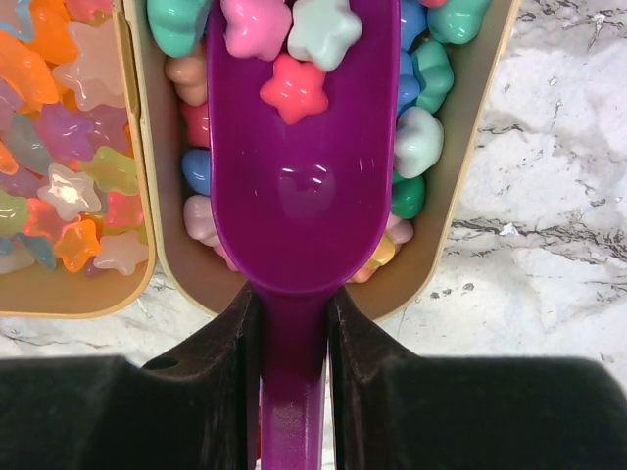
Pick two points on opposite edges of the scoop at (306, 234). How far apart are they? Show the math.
Real size: about 5.4 cm
Edges: (218, 234), (381, 234)
Apparent size = 381 - 218 = 163 px
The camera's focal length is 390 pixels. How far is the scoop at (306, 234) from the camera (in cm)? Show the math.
Distance from the camera = focal length * real size / apparent size = 390 * 5.4 / 163 = 12.9 cm
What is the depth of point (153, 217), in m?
0.127
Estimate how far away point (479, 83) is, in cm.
11.9
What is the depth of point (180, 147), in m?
0.138
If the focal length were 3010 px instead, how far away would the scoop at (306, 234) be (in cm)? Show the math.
Distance from the camera = focal length * real size / apparent size = 3010 * 5.4 / 163 = 99.7 cm
